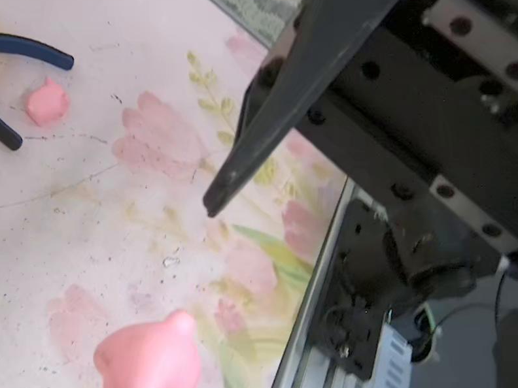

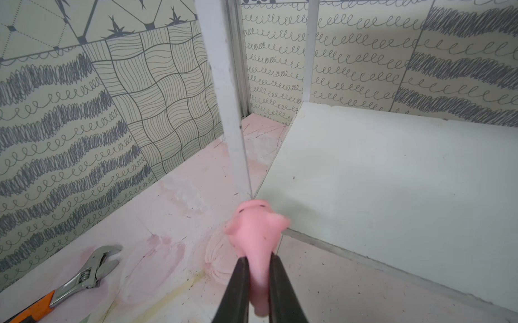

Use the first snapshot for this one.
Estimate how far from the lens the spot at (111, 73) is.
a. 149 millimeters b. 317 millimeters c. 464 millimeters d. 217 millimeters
c
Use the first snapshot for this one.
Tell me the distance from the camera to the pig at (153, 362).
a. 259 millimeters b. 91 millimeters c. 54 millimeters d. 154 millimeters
b
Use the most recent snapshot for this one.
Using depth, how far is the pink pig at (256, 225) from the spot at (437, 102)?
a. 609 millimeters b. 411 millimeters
b
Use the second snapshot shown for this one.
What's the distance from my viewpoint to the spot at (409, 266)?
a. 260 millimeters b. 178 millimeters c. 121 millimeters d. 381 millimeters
c
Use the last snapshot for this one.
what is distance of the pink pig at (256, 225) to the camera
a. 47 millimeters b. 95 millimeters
b
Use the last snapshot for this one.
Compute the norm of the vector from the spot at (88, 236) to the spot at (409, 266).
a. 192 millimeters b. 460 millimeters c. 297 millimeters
b
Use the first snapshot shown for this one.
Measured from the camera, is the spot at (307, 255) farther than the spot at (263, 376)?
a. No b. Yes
b
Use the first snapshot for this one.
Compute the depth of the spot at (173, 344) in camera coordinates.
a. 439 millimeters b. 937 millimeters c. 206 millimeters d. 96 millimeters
d
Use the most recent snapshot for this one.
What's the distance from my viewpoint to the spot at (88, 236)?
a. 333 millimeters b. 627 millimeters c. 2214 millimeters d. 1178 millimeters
a
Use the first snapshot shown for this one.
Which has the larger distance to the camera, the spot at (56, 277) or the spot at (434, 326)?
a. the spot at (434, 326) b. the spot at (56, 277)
a
